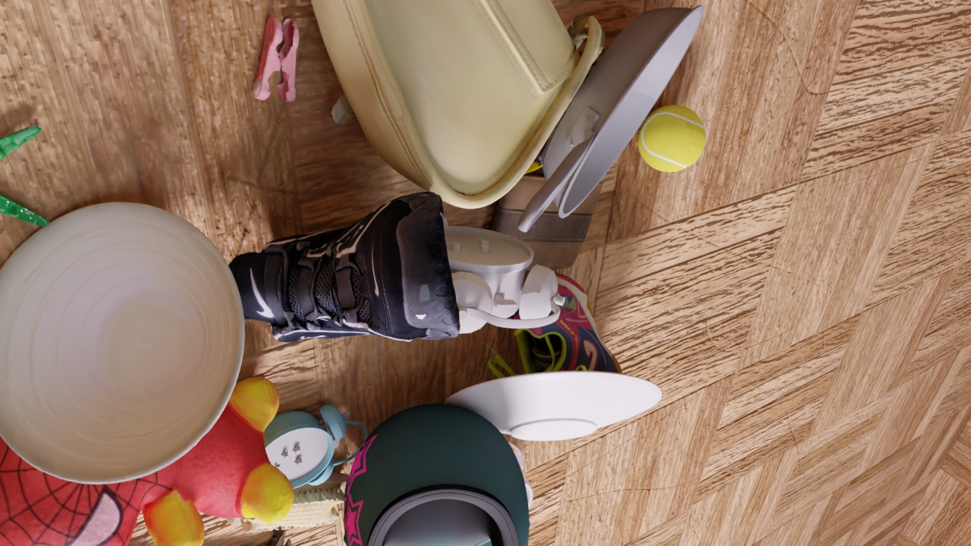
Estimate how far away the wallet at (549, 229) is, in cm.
67.9
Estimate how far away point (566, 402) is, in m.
0.716
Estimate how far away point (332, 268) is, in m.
0.429
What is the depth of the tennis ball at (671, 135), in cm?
68.7
